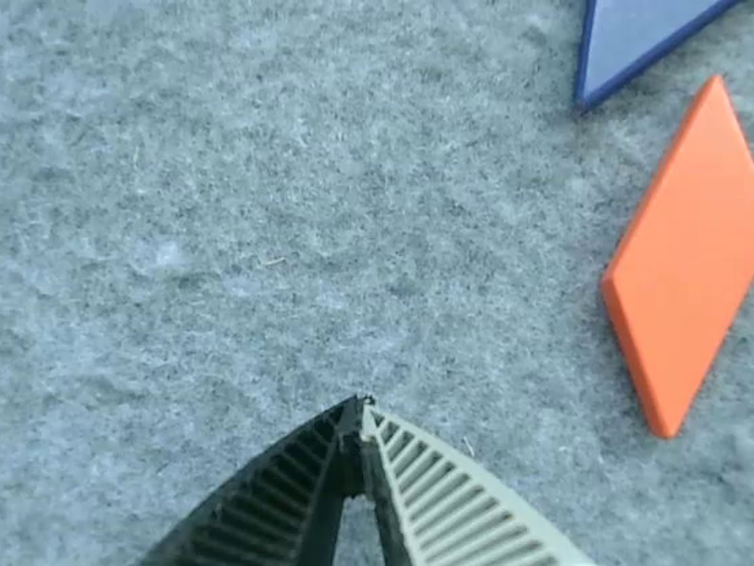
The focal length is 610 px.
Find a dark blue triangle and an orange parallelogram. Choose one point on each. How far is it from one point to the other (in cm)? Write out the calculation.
Dark blue triangle: pixel (637, 33), depth ≈ 12.7 cm
Orange parallelogram: pixel (692, 260), depth ≈ 12.2 cm
Offset in the image plane ≈ 4.8 cm
Depth offset = 12.7 − 12.2 = 0.5 cm
Distance = √(offset in the image plane² + depth offset²) = √(4.8² + 0.5²) = 4.8 cm
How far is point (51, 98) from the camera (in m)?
0.142
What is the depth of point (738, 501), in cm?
12.6
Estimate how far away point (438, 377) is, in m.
0.132
